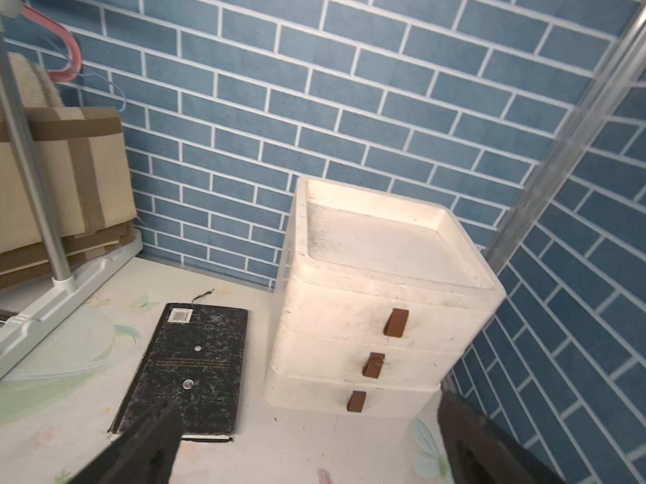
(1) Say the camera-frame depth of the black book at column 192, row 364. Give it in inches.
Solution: 16.0in or so.
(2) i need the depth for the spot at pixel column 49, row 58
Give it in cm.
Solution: 45.0cm, roughly.
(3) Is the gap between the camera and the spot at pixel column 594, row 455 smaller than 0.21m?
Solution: No.
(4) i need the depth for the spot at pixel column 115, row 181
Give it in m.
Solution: It's roughly 0.453m from the lens.
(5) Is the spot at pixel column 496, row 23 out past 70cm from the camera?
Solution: No.
